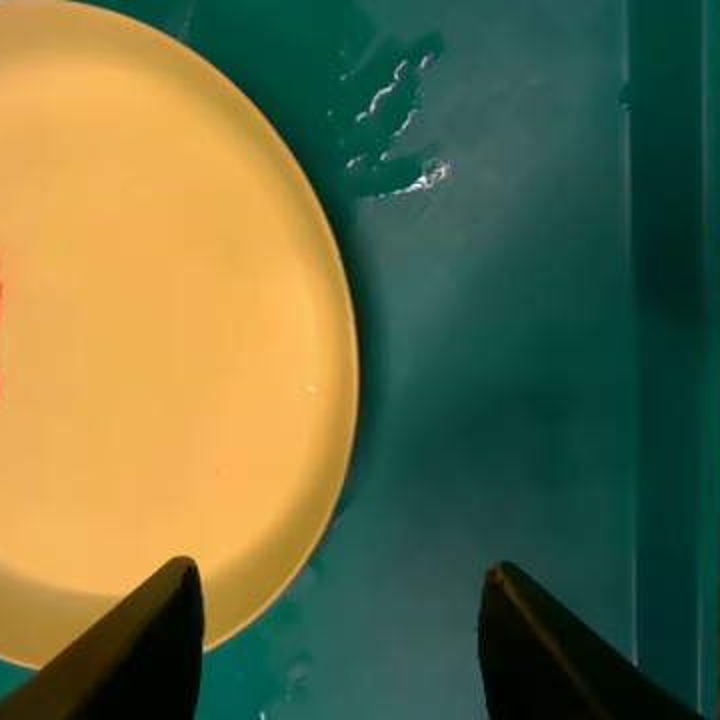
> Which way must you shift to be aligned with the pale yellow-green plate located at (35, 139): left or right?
left
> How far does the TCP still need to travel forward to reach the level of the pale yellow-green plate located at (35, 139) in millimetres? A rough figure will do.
127
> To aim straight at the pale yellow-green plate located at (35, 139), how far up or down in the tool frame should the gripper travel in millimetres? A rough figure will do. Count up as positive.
51
